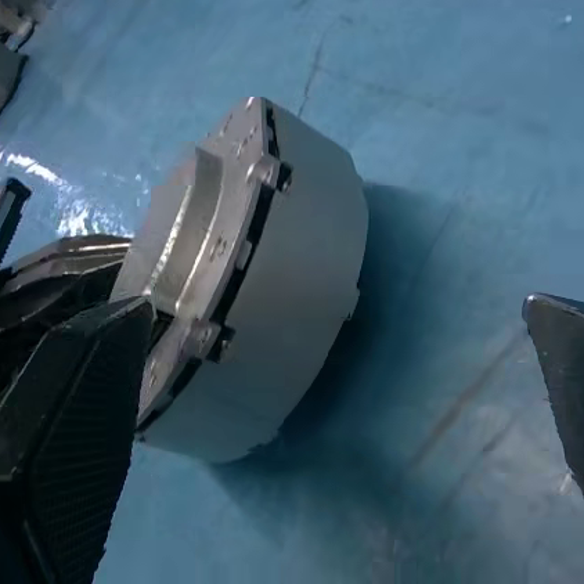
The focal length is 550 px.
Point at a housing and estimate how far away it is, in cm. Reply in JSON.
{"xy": [284, 292], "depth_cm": 11.8}
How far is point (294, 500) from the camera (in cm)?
13.8
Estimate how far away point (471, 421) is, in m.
0.12
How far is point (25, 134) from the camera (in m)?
0.52
